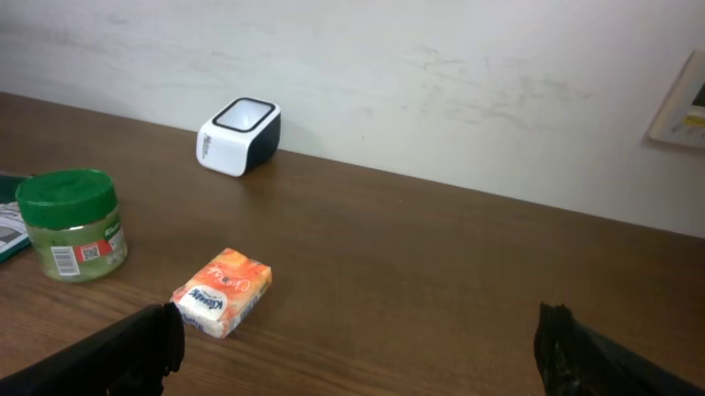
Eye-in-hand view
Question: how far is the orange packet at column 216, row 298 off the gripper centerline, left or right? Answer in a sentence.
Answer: Measured sideways from the fingers, the position of the orange packet at column 216, row 298 is 11 cm to the left.

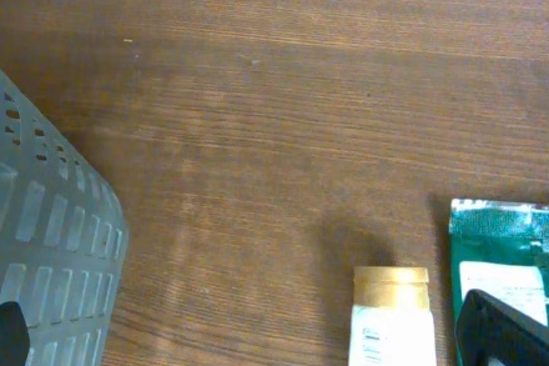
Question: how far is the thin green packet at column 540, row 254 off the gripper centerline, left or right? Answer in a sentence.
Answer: Measured sideways from the fingers, the position of the thin green packet at column 540, row 254 is 21 cm to the right.

